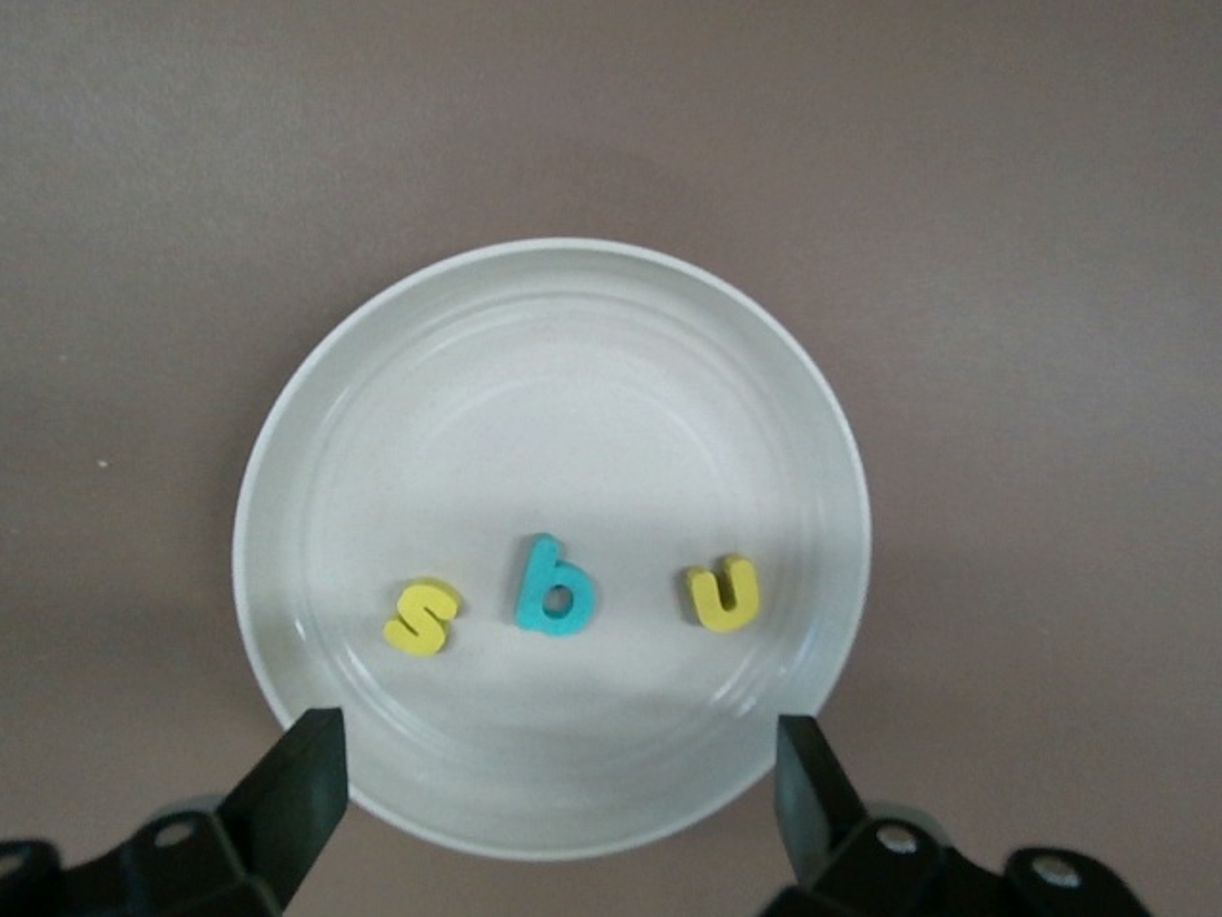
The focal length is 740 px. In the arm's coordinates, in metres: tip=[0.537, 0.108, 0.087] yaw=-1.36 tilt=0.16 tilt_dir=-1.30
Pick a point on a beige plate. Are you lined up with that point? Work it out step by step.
Beige plate: at (382, 381)
Going straight down, the gripper lands at: (540, 615)
Error right in the image: about -0.047 m
Error up in the image: about 0.078 m
Image right, in the arm's axes = (cos(yaw), sin(yaw)) = (cos(-1.36), sin(-1.36)) = (0.209, -0.978)
Image up, in the arm's axes = (-sin(yaw), cos(yaw)) = (0.978, 0.209)
Move = error right * image right + error up * image up = -0.047 * (0.209, -0.978) + 0.078 * (0.978, 0.209) = (0.066, 0.062) m
Goal = tip + move = (0.537, 0.108) + (0.066, 0.062) = (0.603, 0.170) m
Length of the move = sqrt(0.066^2 + 0.062^2) = 0.091 m
Lined up (within 0.02 m)? 0.091 >= 0.02, so no
